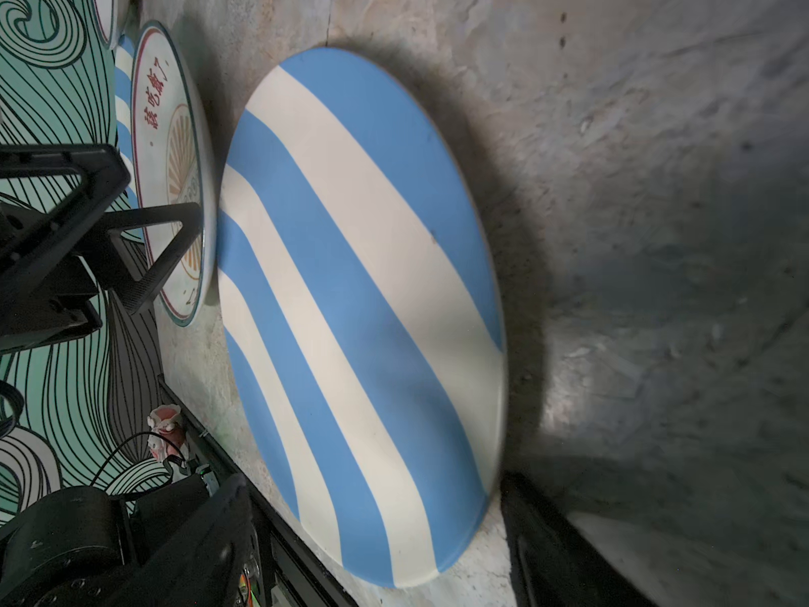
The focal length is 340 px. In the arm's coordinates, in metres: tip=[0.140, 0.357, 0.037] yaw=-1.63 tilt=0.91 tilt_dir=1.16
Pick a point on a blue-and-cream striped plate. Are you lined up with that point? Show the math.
Blue-and-cream striped plate: pixel (362, 294)
Going straight down, the gripper lands at: (426, 457)
Error right in the picture ≈ -0.031 m
Error up in the picture ≈ 0.046 m
Picture right, in the arm's axes = (cos(yaw), sin(yaw)) = (cos(-1.63), sin(-1.63)) = (-0.059, -0.998)
Picture up, in the arm's axes = (-sin(yaw), cos(yaw)) = (0.998, -0.059)
Move = error right × picture right + error up × picture up = -0.031 × (-0.059, -0.998) + 0.046 × (0.998, -0.059) = (0.048, 0.028) m
New position = tip + move = (0.140, 0.357) + (0.048, 0.028) = (0.188, 0.385) m
Length of the move = √(0.048² + 0.028²) = 0.056 m
Lined up (within 0.02 m)? 0.056 ≥ 0.02, so no
